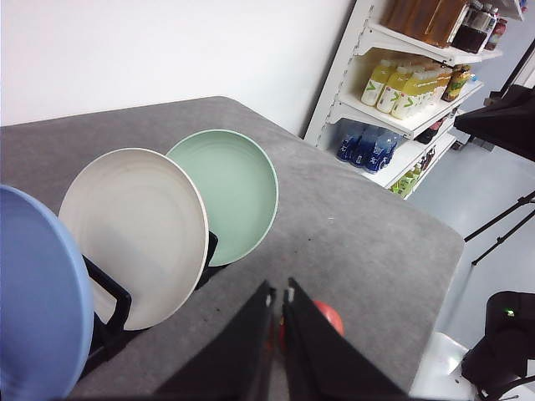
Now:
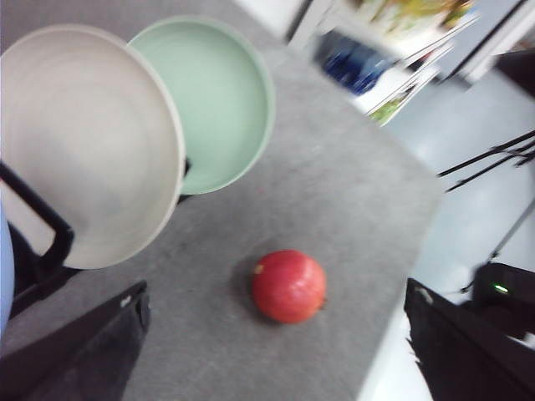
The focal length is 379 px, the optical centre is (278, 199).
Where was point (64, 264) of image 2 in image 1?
[124, 328]
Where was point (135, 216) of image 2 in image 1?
[176, 282]
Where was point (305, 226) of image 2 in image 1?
[326, 285]
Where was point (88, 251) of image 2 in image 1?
[141, 316]
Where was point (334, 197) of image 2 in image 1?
[351, 258]
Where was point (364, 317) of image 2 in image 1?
[392, 364]
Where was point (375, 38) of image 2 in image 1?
[382, 118]
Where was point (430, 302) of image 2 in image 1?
on the gripper
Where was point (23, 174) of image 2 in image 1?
[92, 261]
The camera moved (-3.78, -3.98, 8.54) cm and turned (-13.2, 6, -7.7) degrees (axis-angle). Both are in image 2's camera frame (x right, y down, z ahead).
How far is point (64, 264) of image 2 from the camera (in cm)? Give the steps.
In image 1: (124, 328)
Lens distortion: small
Corrected for the turn = (124, 328) rotated by (13.2, -6, 7.7) degrees = (73, 216)
Parallax in y = 216 − 264 = -48 px
Pixels from centre = 216 − 199 = 17 px
Depth = (focal length × move down − pixels from centre × move ahead) ÷ parallax = (379 × (-3.98) − 17 × 8.54) ÷ (-48) = (-1508.42 − 145.18) ÷ (-48) = -1653.6 ÷ (-48) = 34.4 cm
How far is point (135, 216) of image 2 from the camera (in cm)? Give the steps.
In image 1: (176, 282)
Lens distortion: small
Corrected for the turn = (176, 282) rotated by (13.2, -6, 7.7) degrees = (130, 178)
Parallax in y = 178 − 216 = -38 px
Pixels from centre = 178 − 199 = -21 px
Depth = (focal length × move down − pixels from centre × move ahead) ÷ parallax = (379 × (-3.98) − (-21) × 8.54) ÷ (-38) = (-1508.42 − (-179.34)) ÷ (-38) = -1329.08 ÷ (-38) = 35.0 cm
